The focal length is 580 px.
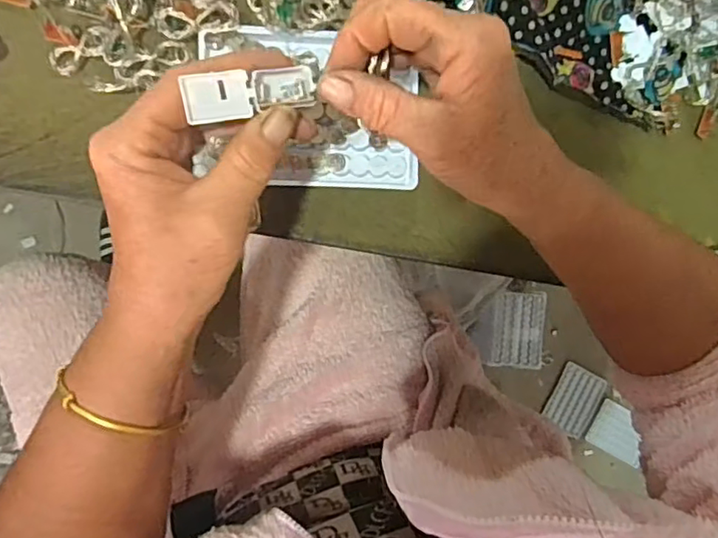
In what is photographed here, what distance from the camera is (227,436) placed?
473mm

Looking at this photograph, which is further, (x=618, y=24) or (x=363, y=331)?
(x=363, y=331)

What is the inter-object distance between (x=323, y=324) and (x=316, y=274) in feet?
0.155

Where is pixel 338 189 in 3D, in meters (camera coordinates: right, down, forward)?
(-0.011, -0.050, 0.368)

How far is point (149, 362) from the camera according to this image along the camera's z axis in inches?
10.91

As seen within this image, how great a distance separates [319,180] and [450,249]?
0.310 feet

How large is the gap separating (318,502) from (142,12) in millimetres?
331

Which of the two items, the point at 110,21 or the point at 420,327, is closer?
the point at 110,21

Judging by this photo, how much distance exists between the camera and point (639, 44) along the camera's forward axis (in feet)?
1.219

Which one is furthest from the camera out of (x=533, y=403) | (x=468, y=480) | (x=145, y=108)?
(x=533, y=403)

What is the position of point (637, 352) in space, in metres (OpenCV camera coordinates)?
(0.167, 0.050, 0.328)

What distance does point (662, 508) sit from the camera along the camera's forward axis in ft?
0.897

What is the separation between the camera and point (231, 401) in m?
0.491

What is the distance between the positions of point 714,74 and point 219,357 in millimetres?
601

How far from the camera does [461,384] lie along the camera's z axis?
503 millimetres

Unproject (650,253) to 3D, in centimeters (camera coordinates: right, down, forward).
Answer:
(15.1, -0.8, 28.4)

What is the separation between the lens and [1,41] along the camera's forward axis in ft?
1.198

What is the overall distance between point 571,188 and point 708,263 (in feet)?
0.320

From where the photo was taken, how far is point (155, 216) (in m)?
0.251

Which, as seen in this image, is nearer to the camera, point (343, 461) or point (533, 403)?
point (343, 461)

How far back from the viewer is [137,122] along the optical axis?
0.819 feet

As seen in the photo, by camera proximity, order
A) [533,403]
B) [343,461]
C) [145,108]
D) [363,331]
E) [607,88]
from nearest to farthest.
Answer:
[145,108] < [607,88] < [343,461] < [363,331] < [533,403]

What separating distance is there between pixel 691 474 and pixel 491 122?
207 millimetres
